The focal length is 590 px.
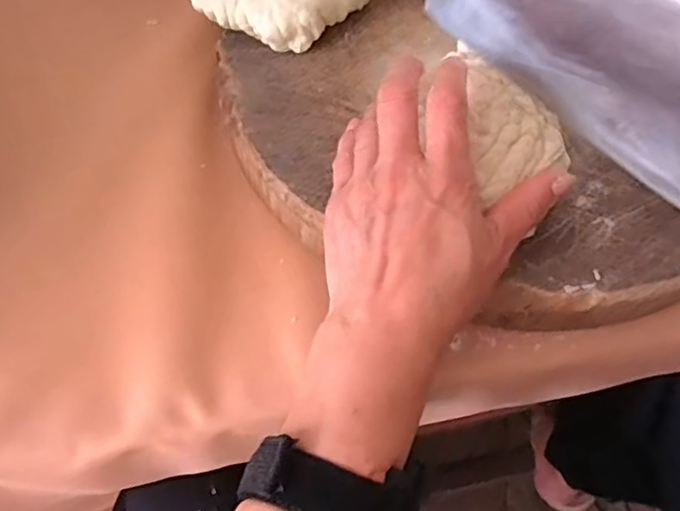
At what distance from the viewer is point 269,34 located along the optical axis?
343mm

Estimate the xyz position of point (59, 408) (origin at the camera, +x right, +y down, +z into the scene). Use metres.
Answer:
(-0.137, 0.075, 0.301)

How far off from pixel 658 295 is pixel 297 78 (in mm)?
228

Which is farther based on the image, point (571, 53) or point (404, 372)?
point (571, 53)

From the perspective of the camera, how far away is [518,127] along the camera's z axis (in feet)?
0.968

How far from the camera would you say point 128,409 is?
0.296 metres

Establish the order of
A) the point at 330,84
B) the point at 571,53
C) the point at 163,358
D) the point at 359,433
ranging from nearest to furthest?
the point at 359,433 → the point at 571,53 → the point at 163,358 → the point at 330,84

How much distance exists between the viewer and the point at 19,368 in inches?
12.35

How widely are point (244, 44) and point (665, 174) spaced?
248 mm

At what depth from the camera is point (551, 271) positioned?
287mm

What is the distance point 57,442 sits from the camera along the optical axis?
294 mm

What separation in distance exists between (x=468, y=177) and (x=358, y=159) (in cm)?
5.6

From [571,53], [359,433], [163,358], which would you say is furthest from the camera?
[163,358]

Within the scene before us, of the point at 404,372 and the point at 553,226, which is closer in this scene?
the point at 404,372

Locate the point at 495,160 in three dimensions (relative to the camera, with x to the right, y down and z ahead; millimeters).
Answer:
(76, -46, 285)

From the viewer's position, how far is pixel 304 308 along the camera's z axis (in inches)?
12.55

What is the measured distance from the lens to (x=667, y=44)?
24.1 centimetres

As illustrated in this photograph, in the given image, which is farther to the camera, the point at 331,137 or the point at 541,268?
the point at 331,137

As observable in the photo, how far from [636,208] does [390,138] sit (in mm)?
140

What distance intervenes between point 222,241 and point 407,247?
128 millimetres

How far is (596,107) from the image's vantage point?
0.280m

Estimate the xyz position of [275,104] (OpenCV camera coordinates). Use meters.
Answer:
(-0.037, -0.086, 0.339)

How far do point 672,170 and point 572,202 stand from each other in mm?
51
